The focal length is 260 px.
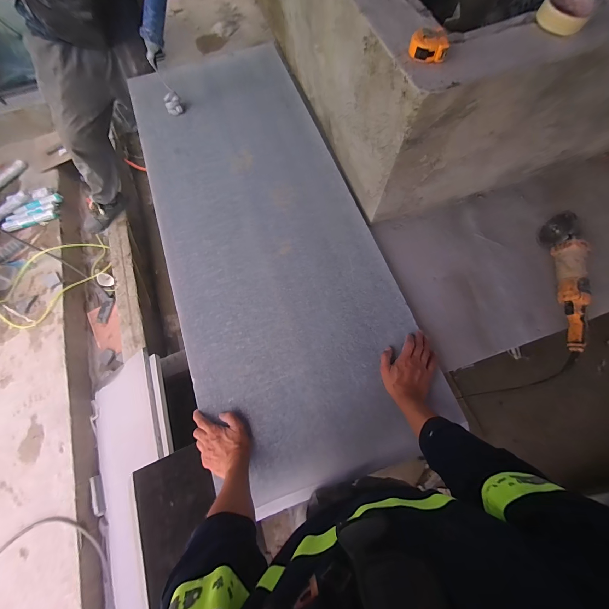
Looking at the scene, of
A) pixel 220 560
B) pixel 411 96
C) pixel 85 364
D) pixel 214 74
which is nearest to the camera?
pixel 220 560

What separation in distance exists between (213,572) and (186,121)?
4.046 ft

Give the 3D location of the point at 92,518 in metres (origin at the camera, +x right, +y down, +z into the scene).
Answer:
(-0.985, 0.998, 1.213)

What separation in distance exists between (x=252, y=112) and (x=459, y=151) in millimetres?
728

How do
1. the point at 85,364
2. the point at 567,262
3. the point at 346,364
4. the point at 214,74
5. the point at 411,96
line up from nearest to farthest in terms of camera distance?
the point at 411,96 < the point at 346,364 < the point at 567,262 < the point at 214,74 < the point at 85,364

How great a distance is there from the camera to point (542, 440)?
1.369m

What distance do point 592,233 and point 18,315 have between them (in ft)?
8.693

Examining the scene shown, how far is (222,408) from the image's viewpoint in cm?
64.1

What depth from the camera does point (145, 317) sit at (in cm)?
141.2

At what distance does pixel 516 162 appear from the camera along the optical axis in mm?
777

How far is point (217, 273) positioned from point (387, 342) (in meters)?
0.511

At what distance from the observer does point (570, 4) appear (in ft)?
1.614

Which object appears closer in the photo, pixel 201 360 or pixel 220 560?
pixel 220 560

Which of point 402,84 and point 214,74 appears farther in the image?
point 214,74

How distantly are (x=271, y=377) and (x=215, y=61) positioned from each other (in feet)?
4.373

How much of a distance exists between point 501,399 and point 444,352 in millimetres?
1021

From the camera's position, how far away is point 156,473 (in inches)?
32.05

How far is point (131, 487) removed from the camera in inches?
29.58

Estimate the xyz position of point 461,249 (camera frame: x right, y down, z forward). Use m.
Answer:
(0.482, -0.170, 0.802)

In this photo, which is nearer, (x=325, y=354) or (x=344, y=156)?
(x=325, y=354)

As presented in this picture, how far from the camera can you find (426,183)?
719 millimetres

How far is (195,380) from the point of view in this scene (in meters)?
0.665

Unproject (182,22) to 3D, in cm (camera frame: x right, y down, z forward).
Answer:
(-58.5, -135.2, 124.9)
